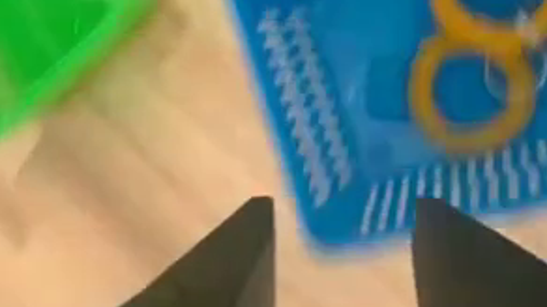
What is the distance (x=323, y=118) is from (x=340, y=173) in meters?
0.024

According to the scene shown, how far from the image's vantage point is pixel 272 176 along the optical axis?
0.288 m

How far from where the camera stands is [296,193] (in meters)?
0.223

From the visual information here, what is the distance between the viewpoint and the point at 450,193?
231 mm

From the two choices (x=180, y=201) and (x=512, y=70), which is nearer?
(x=512, y=70)

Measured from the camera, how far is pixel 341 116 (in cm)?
26.7

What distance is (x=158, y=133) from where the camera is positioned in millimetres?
302

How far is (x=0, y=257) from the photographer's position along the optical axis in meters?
0.349

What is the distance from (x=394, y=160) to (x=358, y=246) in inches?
2.14

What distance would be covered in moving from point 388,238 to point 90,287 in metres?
0.184

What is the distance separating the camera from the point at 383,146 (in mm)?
265

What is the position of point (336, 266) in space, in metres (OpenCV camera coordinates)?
(0.030, 0.053, 0.286)

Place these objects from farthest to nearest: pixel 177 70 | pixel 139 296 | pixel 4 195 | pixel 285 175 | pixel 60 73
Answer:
pixel 4 195 → pixel 177 70 → pixel 60 73 → pixel 285 175 → pixel 139 296

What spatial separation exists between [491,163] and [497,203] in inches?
1.33

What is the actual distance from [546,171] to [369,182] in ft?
0.246

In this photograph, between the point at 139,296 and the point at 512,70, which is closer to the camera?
the point at 139,296

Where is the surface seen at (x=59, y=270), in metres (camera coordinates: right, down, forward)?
(-0.117, 0.063, 0.338)

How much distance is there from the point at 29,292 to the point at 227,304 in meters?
0.315

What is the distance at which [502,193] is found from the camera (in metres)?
0.215

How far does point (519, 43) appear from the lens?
0.752 feet

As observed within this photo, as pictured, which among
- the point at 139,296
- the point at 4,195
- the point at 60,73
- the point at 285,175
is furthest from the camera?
the point at 4,195

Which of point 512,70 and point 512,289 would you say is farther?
point 512,70

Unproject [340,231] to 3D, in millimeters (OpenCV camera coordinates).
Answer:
(25, 29, 233)
